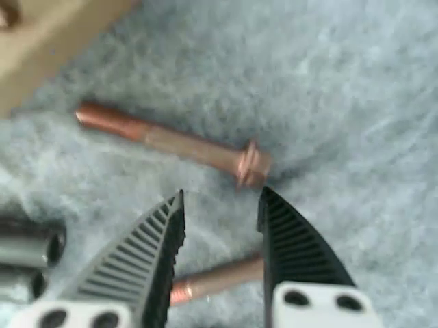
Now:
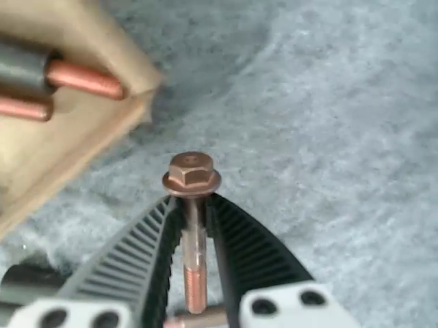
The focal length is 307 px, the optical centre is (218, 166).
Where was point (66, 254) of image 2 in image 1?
[44, 199]
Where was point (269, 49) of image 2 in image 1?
out of view
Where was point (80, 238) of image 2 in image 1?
[59, 176]
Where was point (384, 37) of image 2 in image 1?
out of view
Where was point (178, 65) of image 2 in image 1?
out of view
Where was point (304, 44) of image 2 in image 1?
out of view
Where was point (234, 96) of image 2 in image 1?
out of view
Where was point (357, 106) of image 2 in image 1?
out of view
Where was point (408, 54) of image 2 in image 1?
out of view
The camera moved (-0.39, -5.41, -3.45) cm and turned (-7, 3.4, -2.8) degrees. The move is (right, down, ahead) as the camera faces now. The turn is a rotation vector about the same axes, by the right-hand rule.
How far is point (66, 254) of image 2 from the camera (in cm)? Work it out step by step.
Same point in image 1: (44, 199)
Lens distortion: small
Without the rotation = (44, 199) rotated by (7, -3.4, 2.8) degrees = (19, 153)
Disparity in y = 153 - 254 = -101 px
Pixels from centre = 153 - 166 = -13 px
Depth = (focal length · move down - pixels from centre · move ahead) / disparity = (307 · (-5.41) - (-13) · (-3.45)) / (-101) = (-1660.87 - 44.85) / (-101) = -1705.72 / (-101) = 16.9 cm
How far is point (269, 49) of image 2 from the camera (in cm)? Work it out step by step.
Same point in image 1: out of view, so can't triangulate
Estimated depth ≈ 13.2 cm
